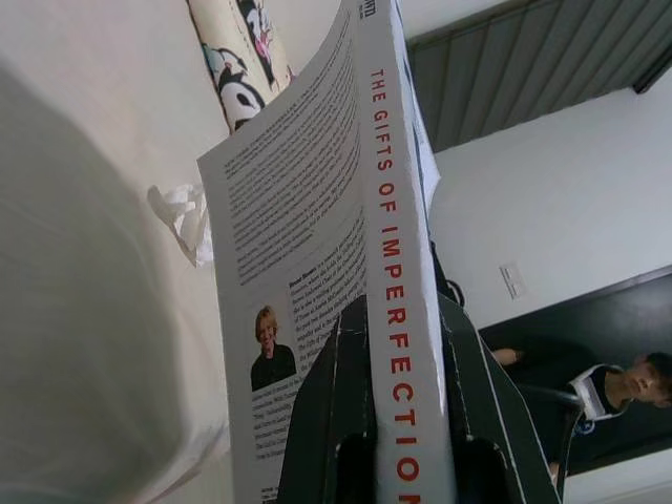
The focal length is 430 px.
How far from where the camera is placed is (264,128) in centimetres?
19.7

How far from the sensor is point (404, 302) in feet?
0.239

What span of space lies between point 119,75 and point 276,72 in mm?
742

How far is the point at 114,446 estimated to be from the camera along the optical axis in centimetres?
15.2

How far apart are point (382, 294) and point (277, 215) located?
112 mm

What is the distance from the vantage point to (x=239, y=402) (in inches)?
6.33

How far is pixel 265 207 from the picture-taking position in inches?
7.30

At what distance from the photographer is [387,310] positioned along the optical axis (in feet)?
0.240

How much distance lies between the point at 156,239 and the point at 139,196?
0.026 m

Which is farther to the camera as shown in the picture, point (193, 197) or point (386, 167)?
point (193, 197)

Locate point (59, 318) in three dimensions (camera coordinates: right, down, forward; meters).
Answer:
(-0.096, 0.023, 0.143)

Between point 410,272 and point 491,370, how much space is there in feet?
0.071

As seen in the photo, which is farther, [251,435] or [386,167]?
[251,435]

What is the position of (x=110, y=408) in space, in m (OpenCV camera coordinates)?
(-0.084, 0.057, 0.153)

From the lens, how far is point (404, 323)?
7.1 cm

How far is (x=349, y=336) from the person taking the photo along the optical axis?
81 mm

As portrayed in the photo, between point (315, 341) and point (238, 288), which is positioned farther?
point (238, 288)
